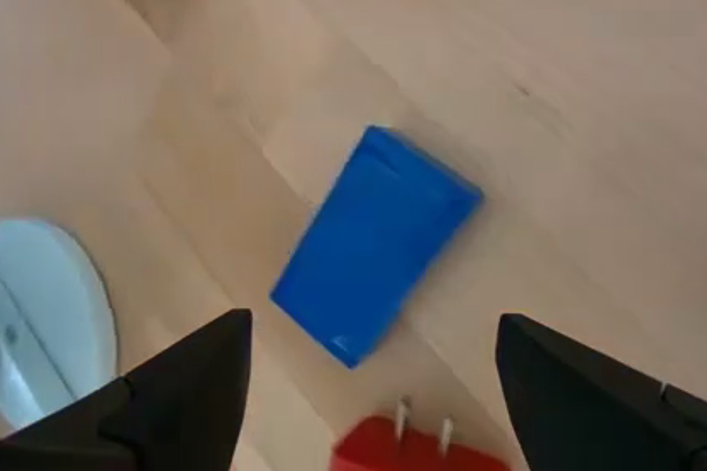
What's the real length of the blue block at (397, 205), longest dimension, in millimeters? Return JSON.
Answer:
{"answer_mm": 62}
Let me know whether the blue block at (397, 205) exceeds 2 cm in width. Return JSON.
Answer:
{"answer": true}
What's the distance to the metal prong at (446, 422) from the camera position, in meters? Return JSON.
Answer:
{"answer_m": 0.158}
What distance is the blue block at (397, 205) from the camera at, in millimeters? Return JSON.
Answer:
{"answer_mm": 146}
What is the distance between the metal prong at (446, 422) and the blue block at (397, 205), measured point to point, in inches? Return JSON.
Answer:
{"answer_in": 2.6}
